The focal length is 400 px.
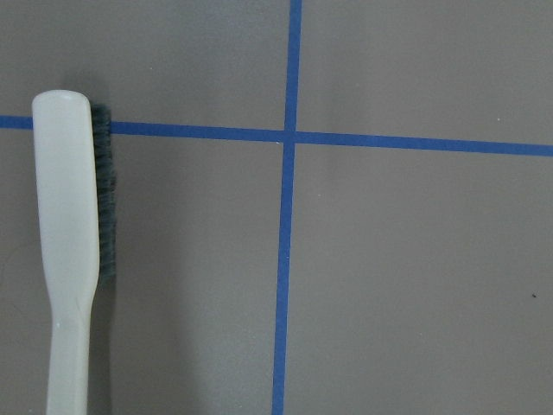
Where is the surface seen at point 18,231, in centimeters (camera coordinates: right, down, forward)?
(-20.9, 2.0, 32.2)

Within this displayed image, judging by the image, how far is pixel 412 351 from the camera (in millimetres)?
356

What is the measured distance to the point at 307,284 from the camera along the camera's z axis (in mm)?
345

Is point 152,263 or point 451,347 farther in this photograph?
point 451,347

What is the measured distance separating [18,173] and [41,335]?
0.13 m

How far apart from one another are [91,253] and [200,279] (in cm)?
9.0

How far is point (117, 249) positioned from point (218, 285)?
88mm

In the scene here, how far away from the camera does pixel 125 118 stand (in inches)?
12.82

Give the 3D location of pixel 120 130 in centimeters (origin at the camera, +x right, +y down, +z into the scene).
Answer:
(-12.8, -6.2, 32.6)

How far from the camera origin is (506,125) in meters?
0.36

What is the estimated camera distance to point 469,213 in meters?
0.36

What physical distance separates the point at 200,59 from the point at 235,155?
0.274 feet

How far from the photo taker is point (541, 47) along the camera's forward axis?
1.170 feet

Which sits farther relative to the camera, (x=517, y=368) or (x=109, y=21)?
(x=517, y=368)

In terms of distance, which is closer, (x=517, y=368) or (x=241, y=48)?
(x=241, y=48)

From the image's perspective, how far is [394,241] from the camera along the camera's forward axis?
0.35 m

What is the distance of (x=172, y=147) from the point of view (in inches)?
13.00

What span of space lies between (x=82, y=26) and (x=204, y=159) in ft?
0.47

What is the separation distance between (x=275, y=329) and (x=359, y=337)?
7.5 centimetres

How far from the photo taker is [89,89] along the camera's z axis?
0.32 m

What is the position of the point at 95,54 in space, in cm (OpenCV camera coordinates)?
(-14.7, -12.3, 32.1)
